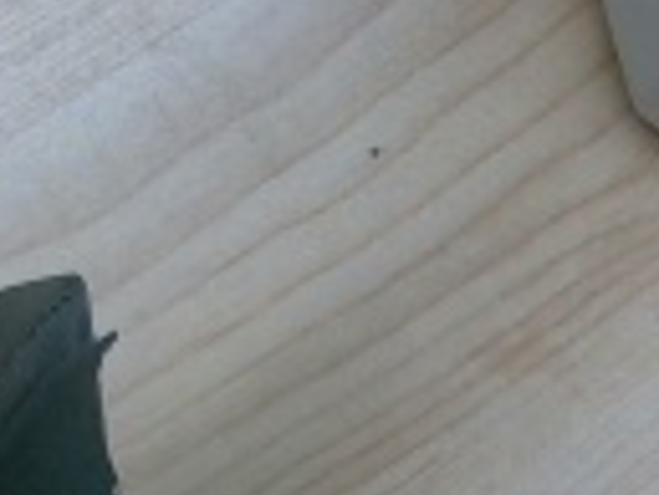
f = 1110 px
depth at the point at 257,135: 199 mm
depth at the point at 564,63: 205 mm
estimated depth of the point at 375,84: 202 mm
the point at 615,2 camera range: 194 mm
